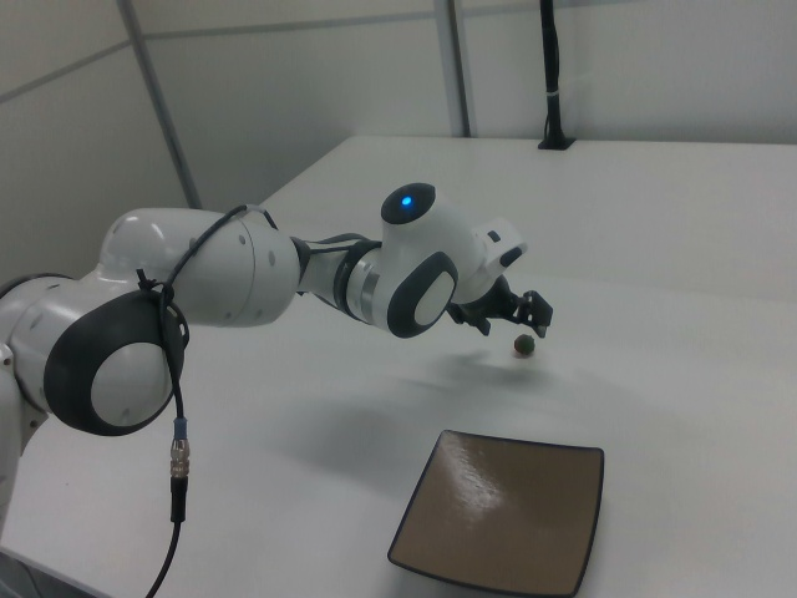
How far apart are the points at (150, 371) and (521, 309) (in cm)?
61.9
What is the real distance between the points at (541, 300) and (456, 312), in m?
0.130
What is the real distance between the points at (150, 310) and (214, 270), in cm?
8.5
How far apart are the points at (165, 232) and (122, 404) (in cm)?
15.7
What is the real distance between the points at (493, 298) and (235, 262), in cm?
42.7
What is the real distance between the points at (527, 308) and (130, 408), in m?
0.595
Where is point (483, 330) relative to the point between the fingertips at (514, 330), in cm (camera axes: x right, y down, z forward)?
-4.6, 0.0, 1.0
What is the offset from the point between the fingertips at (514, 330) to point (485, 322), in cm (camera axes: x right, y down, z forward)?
-4.4, -1.3, 1.3
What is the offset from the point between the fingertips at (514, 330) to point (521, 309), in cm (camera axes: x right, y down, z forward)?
-0.1, -3.3, -6.3
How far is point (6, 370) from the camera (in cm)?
59.1
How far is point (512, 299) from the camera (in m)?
1.050
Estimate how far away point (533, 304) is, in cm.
103.0
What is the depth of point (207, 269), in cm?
66.6
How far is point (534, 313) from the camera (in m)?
1.039
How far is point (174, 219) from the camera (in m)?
0.663
